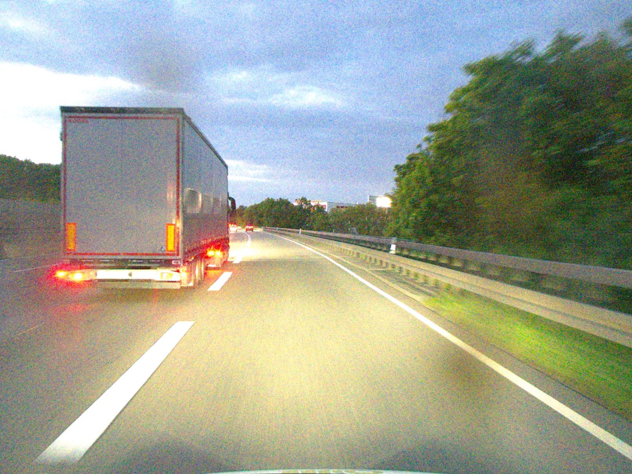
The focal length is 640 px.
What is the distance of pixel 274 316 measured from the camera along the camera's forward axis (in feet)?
37.7

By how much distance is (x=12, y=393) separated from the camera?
5.95 meters

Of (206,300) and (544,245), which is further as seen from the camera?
(544,245)

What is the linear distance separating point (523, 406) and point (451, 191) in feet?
90.2

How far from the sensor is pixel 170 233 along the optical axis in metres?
12.1

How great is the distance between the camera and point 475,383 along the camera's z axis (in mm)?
6597

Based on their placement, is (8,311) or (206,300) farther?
(206,300)

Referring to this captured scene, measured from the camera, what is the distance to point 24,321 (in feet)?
35.2

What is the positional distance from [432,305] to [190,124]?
652cm

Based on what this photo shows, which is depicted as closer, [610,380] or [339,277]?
[610,380]

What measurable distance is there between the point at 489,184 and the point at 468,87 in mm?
8964

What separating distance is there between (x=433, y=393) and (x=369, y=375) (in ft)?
3.10

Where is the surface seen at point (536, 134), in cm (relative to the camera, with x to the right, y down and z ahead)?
(866, -384, 2534)

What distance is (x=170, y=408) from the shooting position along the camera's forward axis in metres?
5.55

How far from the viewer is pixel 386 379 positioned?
22.1ft

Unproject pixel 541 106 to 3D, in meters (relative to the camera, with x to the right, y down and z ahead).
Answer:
(7.63, -4.23, 21.82)

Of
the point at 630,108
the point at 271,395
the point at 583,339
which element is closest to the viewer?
the point at 271,395

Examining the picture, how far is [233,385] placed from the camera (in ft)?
20.9

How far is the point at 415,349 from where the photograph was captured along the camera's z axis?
8.45m

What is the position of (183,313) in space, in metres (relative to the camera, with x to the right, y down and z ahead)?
(-2.42, 1.34, 11.59)

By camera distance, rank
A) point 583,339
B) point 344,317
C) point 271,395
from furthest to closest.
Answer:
1. point 344,317
2. point 583,339
3. point 271,395

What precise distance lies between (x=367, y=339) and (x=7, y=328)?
5.56 m

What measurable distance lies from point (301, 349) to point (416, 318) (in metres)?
3.57
